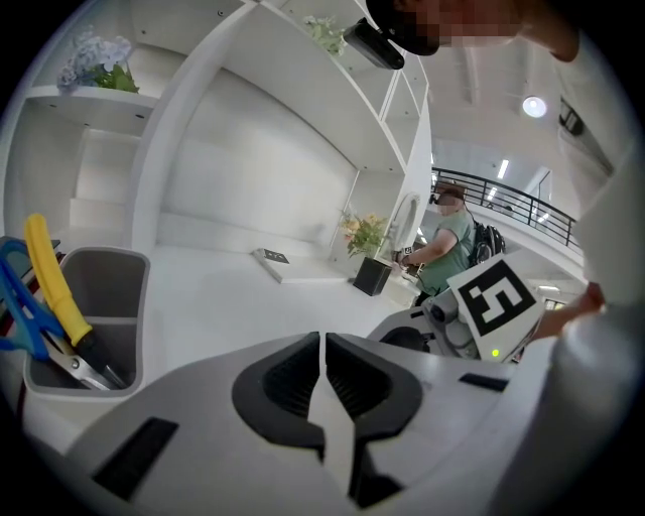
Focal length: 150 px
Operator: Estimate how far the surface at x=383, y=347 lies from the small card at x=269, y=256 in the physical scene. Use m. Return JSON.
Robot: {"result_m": 0.432}
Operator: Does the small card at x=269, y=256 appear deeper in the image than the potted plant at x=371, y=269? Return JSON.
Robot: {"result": false}
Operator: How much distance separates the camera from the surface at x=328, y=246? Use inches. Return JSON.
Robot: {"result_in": 29.9}
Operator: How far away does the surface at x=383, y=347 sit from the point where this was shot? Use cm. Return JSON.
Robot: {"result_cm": 8.0}
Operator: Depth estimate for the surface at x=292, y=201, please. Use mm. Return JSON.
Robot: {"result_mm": 541}
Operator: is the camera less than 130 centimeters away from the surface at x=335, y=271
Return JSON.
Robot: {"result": true}
